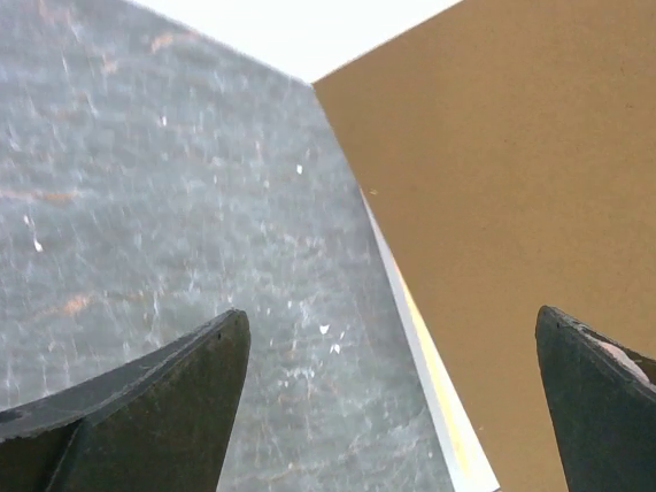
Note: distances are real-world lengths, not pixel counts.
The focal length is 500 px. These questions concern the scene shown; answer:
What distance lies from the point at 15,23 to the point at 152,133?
0.151m

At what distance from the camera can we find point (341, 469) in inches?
18.78

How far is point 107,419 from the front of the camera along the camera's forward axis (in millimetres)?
80

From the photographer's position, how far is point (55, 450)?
69mm

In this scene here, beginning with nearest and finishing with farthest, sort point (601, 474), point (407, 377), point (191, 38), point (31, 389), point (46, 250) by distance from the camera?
1. point (601, 474)
2. point (31, 389)
3. point (46, 250)
4. point (407, 377)
5. point (191, 38)

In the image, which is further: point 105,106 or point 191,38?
point 191,38

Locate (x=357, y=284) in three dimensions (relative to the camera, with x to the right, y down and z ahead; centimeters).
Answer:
(3.7, 4.6, 58.7)

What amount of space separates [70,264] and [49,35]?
246 millimetres

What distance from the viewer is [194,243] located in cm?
50.9

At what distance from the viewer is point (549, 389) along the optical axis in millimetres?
128

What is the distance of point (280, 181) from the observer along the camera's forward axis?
59.7 centimetres

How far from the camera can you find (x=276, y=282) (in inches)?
21.07

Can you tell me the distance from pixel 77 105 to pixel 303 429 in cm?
37.7

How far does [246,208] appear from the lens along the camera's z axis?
55.7cm

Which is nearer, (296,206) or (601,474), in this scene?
(601,474)

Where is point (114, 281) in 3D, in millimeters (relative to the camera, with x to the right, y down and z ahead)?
(-181, 31, 455)

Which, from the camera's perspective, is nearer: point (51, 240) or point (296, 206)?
point (51, 240)

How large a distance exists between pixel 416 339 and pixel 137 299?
312 mm

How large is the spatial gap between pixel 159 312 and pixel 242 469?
0.511 ft

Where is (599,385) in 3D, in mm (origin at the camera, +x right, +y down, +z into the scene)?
(56, 29, 95)

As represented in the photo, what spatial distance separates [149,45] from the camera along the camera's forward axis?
0.590 m

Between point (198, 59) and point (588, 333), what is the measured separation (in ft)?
1.963

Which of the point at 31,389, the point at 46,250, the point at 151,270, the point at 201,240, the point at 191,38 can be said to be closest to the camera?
the point at 31,389
